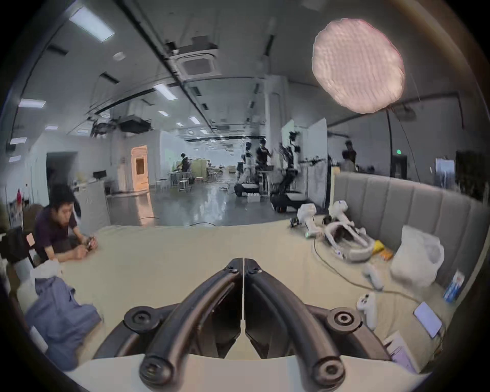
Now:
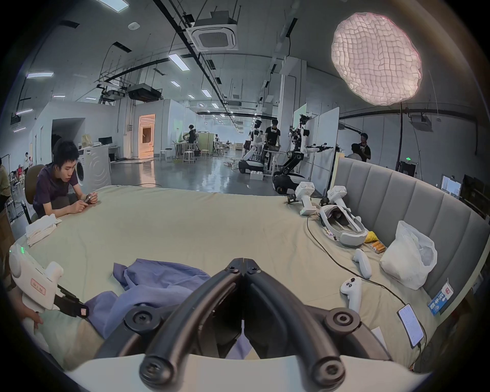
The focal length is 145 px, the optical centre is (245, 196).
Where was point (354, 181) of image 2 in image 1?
[353, 194]
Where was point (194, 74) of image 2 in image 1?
[181, 102]
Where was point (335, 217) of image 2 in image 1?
[340, 234]
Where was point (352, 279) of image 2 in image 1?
[366, 295]
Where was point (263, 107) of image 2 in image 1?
[251, 127]
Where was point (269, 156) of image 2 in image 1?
[263, 176]
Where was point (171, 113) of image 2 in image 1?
[162, 143]
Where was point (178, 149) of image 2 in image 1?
[173, 179]
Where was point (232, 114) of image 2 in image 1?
[221, 138]
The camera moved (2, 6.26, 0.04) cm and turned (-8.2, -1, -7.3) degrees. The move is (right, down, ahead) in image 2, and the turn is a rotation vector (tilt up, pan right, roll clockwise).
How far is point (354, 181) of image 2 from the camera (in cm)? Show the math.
Match in image 1: (353, 194)
Lens distortion: too large to triangulate
Estimated depth ≈ 74.5 cm
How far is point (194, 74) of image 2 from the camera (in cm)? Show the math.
Match in image 1: (181, 102)
Lens distortion: too large to triangulate
Estimated depth ≈ 466.6 cm
